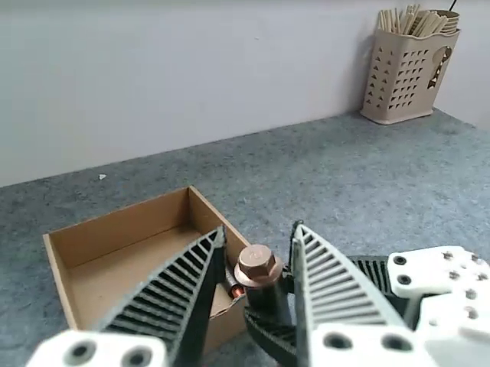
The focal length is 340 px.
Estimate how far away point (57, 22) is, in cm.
38.5
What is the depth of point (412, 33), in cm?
59.4
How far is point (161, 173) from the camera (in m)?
0.49
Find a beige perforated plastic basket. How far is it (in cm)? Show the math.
Pixel: (402, 85)
Edge pixels: (400, 121), (417, 37)
Apparent size = √((417 − 400)² + (121 − 37)²) = 86 px
True size ≈ 15.2 cm
Distance from the camera = focal length × true size ÷ apparent size = 340 × 15.2 ÷ 86 = 60.1 cm
